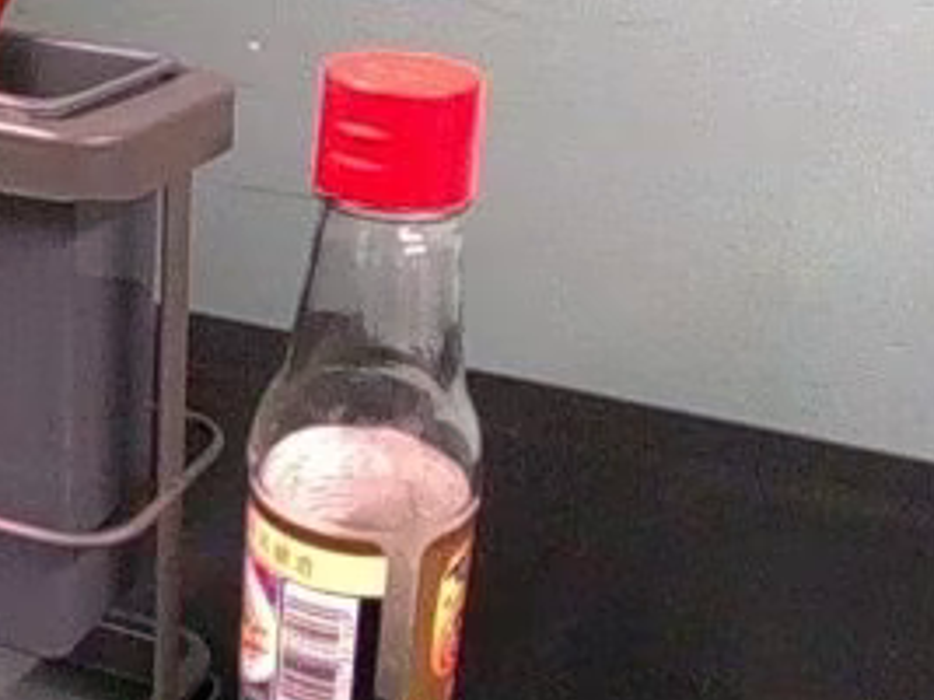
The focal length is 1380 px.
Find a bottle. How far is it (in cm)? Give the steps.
Location: (362, 435)
Edges: (249, 444), (476, 455)
Size in the image = √((476 - 249)² + (455 - 444)²) = 227 px
True size ≈ 4.5 cm
Distance = focal length · true size / size in the image = 1380 · 4.5 / 227 = 27.4 cm
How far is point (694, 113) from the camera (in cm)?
77.5
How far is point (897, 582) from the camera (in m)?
0.422
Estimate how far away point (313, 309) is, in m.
0.266
